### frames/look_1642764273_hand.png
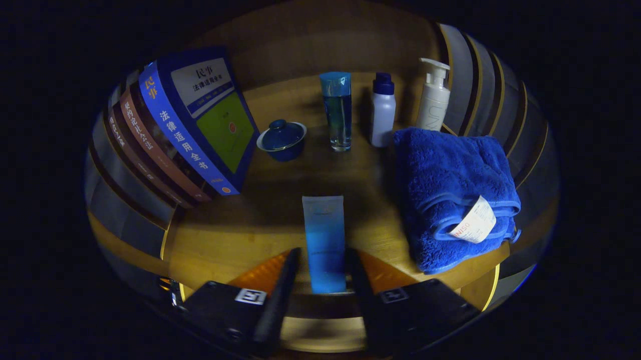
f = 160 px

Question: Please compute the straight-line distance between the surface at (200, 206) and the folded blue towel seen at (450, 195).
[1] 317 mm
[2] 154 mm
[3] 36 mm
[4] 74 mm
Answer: 1

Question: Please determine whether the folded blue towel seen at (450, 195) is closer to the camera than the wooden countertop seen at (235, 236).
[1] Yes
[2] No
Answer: 1

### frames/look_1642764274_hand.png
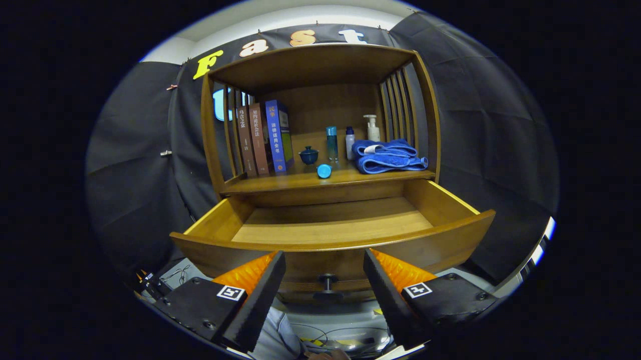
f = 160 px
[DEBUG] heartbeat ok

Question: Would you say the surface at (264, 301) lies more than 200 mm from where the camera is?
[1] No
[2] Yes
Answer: 1

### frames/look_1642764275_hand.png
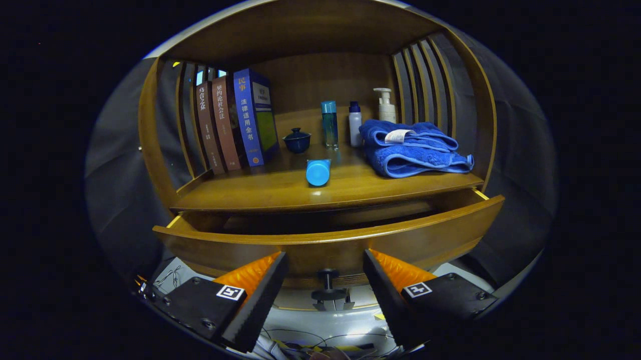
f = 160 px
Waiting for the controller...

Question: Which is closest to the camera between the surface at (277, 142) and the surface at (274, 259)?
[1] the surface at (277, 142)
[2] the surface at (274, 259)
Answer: 2

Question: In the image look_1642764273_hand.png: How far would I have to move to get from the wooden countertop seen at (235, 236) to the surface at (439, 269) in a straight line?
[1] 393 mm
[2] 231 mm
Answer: 2

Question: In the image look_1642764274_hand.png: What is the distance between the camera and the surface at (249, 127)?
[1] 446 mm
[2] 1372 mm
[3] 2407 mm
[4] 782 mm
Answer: 1

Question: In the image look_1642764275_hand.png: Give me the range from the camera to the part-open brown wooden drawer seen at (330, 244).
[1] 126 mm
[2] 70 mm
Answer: 1

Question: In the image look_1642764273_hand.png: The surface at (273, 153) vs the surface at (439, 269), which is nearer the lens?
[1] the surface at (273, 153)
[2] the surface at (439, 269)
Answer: 2

